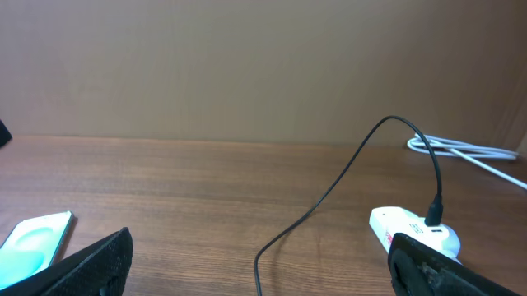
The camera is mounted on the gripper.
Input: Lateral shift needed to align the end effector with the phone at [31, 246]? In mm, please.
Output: Left by 286 mm
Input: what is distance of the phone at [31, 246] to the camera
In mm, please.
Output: About 328 mm
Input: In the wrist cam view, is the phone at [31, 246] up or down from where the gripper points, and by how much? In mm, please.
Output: Down by 177 mm
